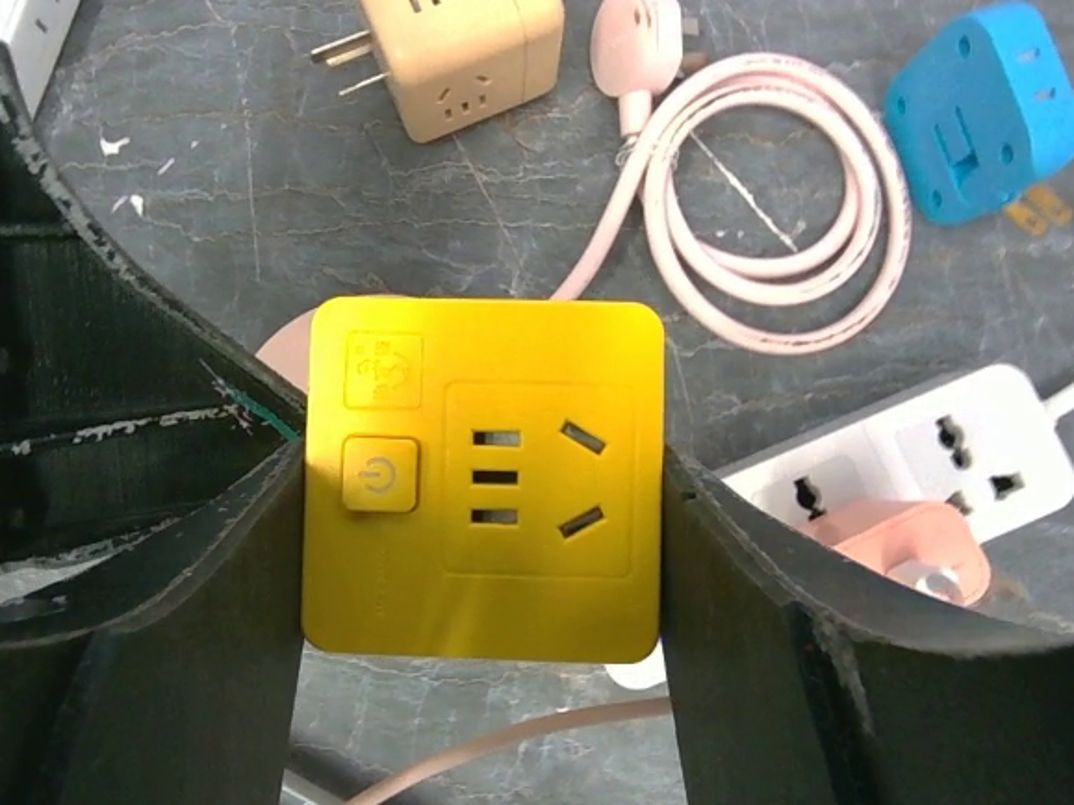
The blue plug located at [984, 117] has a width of 6cm.
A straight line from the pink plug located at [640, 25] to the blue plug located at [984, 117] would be 11cm long.
